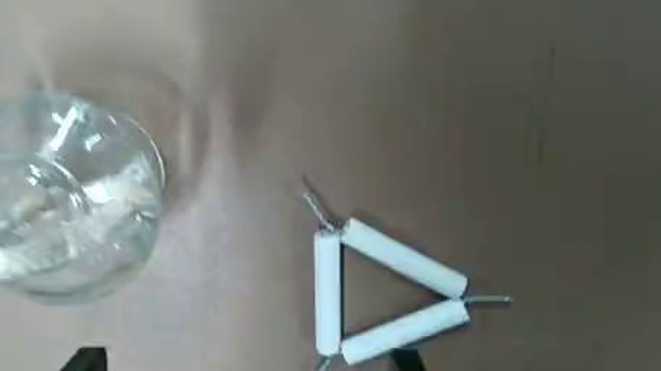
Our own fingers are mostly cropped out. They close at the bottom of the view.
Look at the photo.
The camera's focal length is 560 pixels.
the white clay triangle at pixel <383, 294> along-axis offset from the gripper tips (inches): 3.5
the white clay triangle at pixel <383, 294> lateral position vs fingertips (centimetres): right by 5.1
